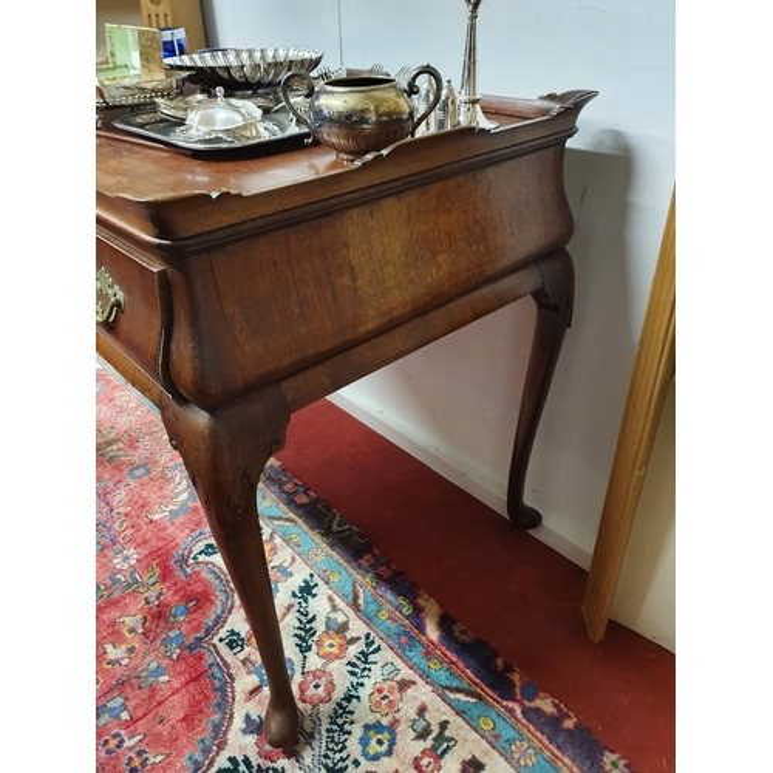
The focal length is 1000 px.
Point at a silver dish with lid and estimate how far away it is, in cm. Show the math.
Pixel: (226, 119)
Opposite edges: (186, 119), (275, 124)
Span in pixels = sqrt((275 - 186)^2 + (124 - 119)^2) = 89 px
True span: about 12.4 cm
Distance = focal length * true span / span in pixels = 1000 * 12.4 / 89 = 139.3 cm
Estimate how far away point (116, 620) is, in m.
1.699
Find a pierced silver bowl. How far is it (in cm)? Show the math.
Pixel: (245, 65)
Opposite edges: (164, 65), (320, 61)
Span in pixels = sqrt((320 - 164)^2 + (65 - 61)^2) = 156 px
True span: about 23.9 cm
Distance = focal length * true span / span in pixels = 1000 * 23.9 / 156 = 153.2 cm
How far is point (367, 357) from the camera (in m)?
1.283
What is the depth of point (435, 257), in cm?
131.2
